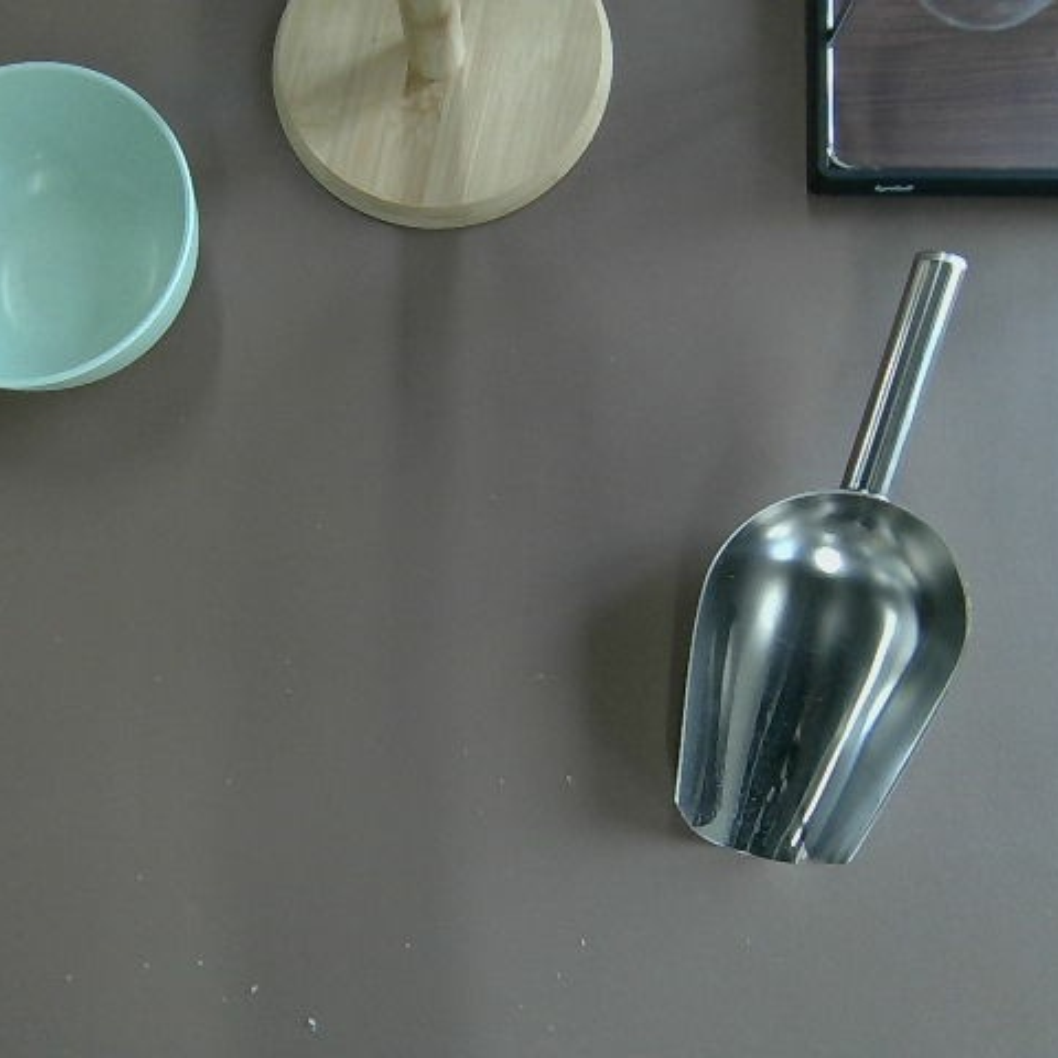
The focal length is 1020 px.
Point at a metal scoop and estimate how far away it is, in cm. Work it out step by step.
Position in the image: (832, 611)
Edge pixels: (759, 514), (969, 611)
Span in pixels = sqrt((969 - 759)^2 + (611 - 514)^2) = 231 px
Actual span ≈ 8.3 cm
Depth = focal length * actual span / span in pixels = 1020 * 8.3 / 231 = 36.6 cm
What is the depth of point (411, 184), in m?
0.441
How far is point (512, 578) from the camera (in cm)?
42.7
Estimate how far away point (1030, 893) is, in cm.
39.8
